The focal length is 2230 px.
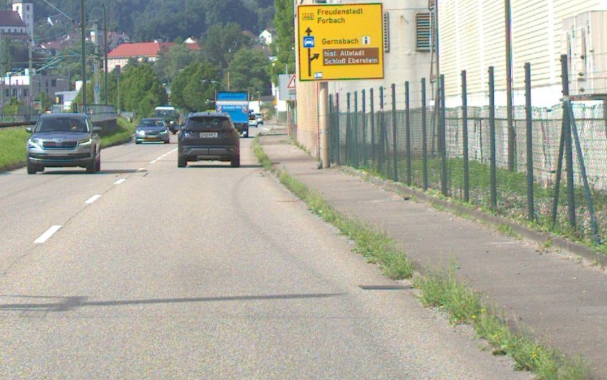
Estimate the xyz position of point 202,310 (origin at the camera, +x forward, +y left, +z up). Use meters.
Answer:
(17.30, 0.79, -0.93)

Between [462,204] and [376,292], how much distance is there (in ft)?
42.2

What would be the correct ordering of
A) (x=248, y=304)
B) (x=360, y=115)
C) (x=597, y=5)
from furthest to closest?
(x=360, y=115) → (x=597, y=5) → (x=248, y=304)

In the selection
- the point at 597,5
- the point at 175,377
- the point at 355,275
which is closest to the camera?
the point at 175,377

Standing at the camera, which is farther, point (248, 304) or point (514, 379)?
point (248, 304)

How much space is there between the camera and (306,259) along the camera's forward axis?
77.6 feet

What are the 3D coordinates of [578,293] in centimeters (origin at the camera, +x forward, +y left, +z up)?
(1783, -218, -81)

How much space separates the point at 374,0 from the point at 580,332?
142ft

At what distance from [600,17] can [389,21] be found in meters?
31.3

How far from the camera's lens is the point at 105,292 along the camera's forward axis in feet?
62.1

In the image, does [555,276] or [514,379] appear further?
[555,276]

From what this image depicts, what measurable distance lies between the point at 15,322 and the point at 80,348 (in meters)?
1.53

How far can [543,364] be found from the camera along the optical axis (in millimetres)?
13083

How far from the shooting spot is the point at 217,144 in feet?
215

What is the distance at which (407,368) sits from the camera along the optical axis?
13.7 meters

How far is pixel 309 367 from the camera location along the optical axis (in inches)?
541

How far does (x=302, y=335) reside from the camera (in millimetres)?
15617

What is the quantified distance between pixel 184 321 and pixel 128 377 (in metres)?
3.26

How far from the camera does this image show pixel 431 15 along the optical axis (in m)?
63.1

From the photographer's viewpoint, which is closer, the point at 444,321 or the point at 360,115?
the point at 444,321

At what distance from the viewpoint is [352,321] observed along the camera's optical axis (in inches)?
650

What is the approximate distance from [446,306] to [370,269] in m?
4.36

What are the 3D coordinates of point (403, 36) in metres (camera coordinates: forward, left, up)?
(57.91, -2.59, 3.94)
